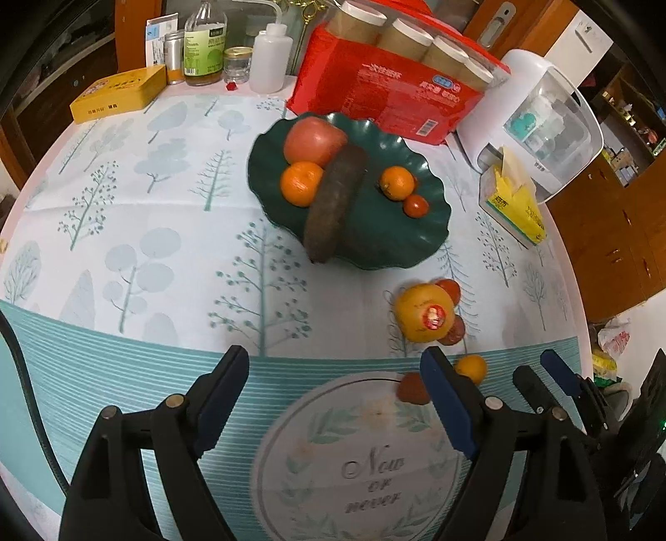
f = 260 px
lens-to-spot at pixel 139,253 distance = 18.8 cm
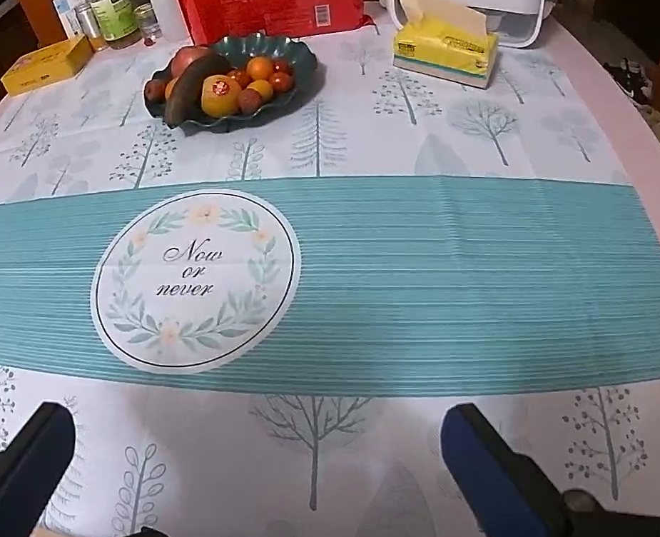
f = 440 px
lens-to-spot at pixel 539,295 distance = 35.5 cm
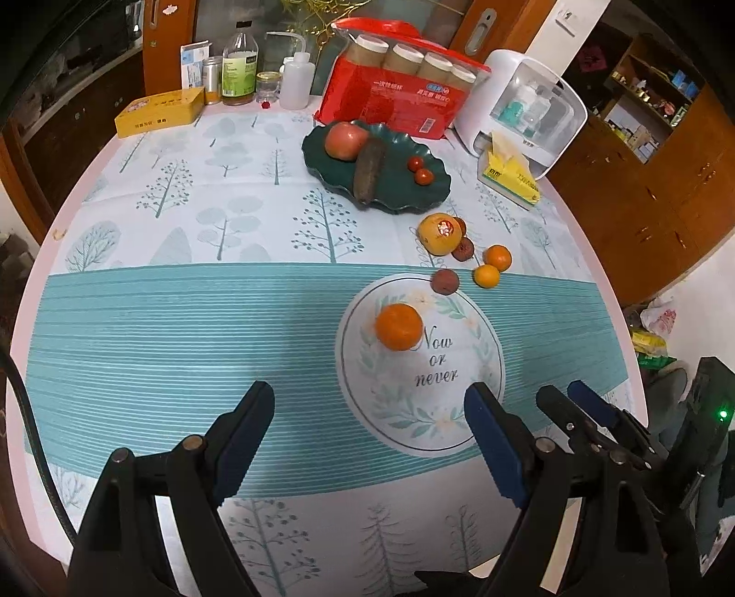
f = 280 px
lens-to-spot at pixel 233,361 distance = 23.3 cm
